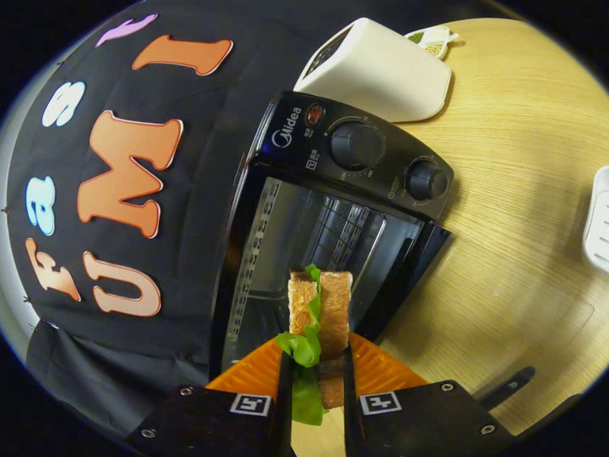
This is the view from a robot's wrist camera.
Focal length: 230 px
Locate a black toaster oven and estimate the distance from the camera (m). (349, 187), 0.134 m
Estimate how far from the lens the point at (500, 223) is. 0.145 m
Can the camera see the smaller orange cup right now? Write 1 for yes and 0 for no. 0
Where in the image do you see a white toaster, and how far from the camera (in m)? (381, 69), 0.154 m
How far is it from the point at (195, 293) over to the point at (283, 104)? 0.721 m
